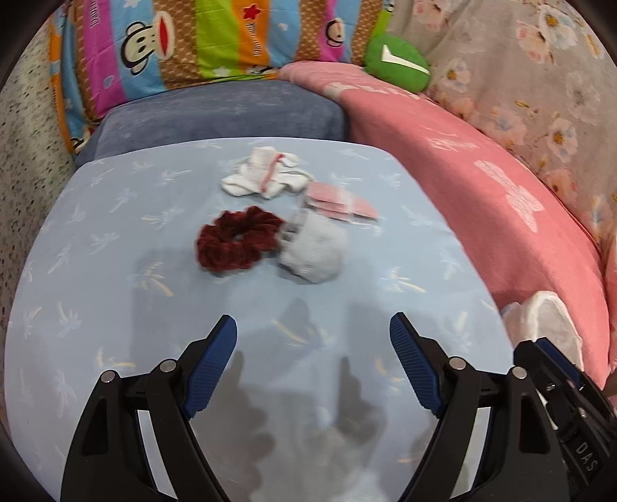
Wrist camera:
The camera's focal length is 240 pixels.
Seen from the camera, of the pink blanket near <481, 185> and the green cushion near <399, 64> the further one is the green cushion.
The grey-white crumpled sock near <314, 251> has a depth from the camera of 19.9 centimetres.
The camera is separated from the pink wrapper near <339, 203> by 27.0 centimetres.
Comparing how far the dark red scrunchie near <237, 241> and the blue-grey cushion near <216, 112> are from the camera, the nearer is the dark red scrunchie.
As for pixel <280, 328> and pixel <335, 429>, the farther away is pixel <280, 328>.
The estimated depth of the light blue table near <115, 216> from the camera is 22.6 centimetres.
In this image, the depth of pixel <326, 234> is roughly 19.9 centimetres.
